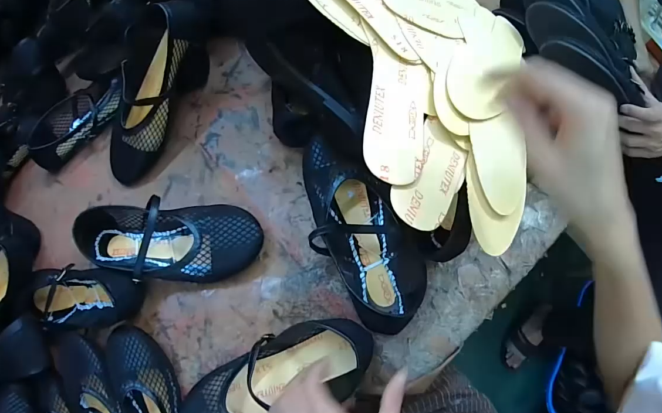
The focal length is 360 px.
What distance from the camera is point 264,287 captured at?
15.78 inches

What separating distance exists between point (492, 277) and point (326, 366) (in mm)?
233

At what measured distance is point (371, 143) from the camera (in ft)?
0.89

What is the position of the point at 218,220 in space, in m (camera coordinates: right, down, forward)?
(-0.123, 0.013, 0.384)

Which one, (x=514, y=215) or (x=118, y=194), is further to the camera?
(x=118, y=194)

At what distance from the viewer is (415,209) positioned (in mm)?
276

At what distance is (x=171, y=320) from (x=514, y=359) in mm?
1026

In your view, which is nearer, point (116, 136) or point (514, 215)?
point (514, 215)

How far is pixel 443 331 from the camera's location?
1.250 ft

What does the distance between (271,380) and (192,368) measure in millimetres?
103

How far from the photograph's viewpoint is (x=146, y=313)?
1.289ft

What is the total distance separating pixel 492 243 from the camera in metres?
0.29

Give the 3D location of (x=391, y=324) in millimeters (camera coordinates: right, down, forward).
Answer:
(62, 122, 355)

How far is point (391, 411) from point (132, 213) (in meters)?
0.40

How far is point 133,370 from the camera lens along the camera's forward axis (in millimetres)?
332

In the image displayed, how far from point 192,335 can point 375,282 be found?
225 mm

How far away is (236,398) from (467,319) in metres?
0.28

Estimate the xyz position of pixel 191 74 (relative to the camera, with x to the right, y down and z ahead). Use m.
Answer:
(-0.202, -0.195, 0.471)

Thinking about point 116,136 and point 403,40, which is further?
point 116,136

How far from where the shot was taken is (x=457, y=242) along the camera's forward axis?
0.36 meters

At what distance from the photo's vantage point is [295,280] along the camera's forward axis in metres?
0.40
